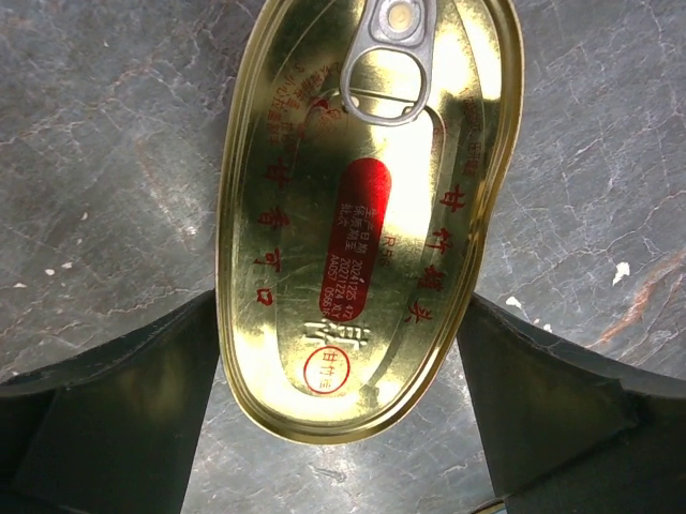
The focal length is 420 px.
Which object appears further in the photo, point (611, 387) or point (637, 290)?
point (637, 290)

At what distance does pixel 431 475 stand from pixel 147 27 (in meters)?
0.241

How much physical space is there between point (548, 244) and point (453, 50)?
102 millimetres

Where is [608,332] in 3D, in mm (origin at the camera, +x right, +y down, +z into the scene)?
(123, 35, 193)

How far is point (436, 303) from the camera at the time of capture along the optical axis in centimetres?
12.7

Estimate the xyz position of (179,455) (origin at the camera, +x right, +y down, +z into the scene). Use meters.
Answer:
(-0.043, 0.052, 0.110)

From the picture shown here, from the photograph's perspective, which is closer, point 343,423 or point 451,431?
point 343,423

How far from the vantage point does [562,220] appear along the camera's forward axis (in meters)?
0.164

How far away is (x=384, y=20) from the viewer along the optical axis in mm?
92

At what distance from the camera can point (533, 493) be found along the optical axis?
0.091 meters

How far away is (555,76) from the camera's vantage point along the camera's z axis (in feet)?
0.457

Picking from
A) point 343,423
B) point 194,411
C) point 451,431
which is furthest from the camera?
point 451,431

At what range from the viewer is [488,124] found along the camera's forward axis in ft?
0.341

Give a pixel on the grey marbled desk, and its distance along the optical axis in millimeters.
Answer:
[107, 161], 139 millimeters

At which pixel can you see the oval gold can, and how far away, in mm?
[364,214], 113 mm

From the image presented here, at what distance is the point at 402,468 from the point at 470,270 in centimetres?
14.9

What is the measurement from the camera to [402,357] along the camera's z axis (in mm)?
135

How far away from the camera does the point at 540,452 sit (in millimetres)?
87

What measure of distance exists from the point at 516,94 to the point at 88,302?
165 mm
